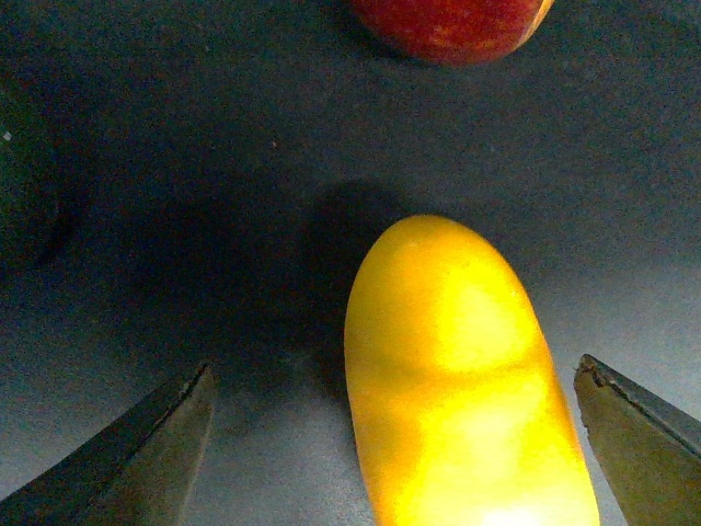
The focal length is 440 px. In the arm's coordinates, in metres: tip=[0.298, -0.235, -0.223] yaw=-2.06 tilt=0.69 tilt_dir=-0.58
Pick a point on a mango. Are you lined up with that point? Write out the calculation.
Mango: at (460, 384)
Where the gripper would land, going straight down: (383, 365)
Error right in the picture ≈ 0.017 m
Error up in the picture ≈ -0.004 m
Picture right, in the arm's axes = (cos(yaw), sin(yaw)) = (cos(-2.06), sin(-2.06)) = (-0.470, -0.883)
Picture up, in the arm's axes = (-sin(yaw), cos(yaw)) = (0.883, -0.470)
Move = error right × picture right + error up × picture up = 0.017 × (-0.470, -0.883) + (-0.004) × (0.883, -0.470) = (-0.012, -0.013) m
Goal = tip + move = (0.298, -0.235) + (-0.012, -0.013) = (0.286, -0.248) m
Length of the move = √((-0.012)² + (-0.013)²) = 0.018 m
Lined up (within 0.02 m)? 0.018 < 0.02, so yes
